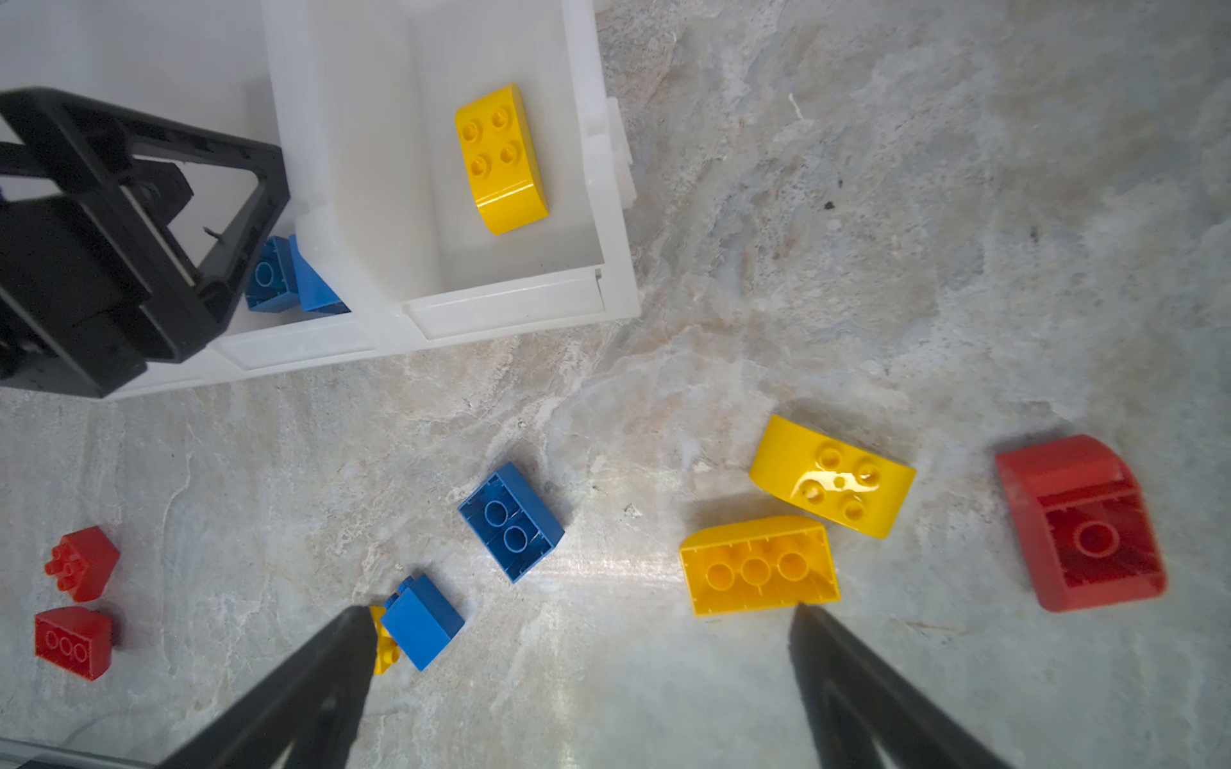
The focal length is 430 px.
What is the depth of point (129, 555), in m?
0.333
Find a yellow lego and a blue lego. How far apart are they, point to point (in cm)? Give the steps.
Yellow lego: pixel (494, 132), depth ≈ 20.9 cm
Blue lego: pixel (506, 514), depth ≈ 23.1 cm
Offset across the image ≈ 18.0 cm
Depth offset = 23.1 - 20.9 = 2.2 cm
Total distance = √(offset across the image² + depth offset²) = √(18.0² + 2.2²) = 18.1 cm
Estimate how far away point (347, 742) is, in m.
0.083
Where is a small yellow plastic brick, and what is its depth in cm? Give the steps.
Pixel: (827, 476)
Opposite edges: (816, 514), (844, 443)
Apparent span = √((844 - 816)² + (514 - 443)²) = 76 px
Physical span ≈ 3.2 cm
Distance = focal length × physical span / apparent span = 430 × 3.2 / 76 = 18.1 cm
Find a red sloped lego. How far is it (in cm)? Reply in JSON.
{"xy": [1071, 487], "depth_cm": 16.7}
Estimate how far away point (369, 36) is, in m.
0.205
